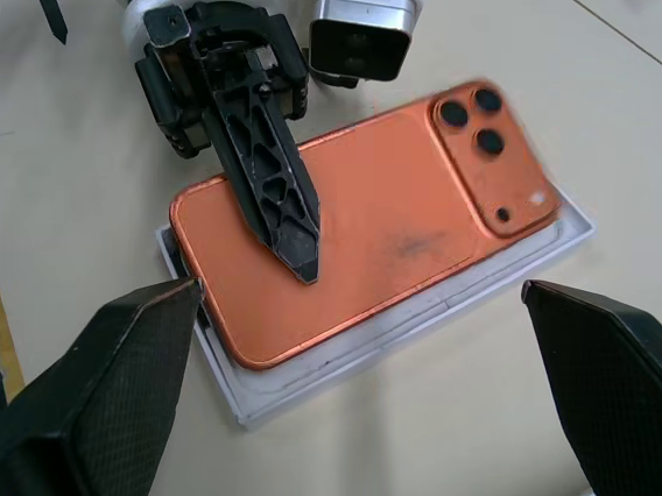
- distance camera to the phone at (361,228): 188 mm
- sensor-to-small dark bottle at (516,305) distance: small dark bottle not found
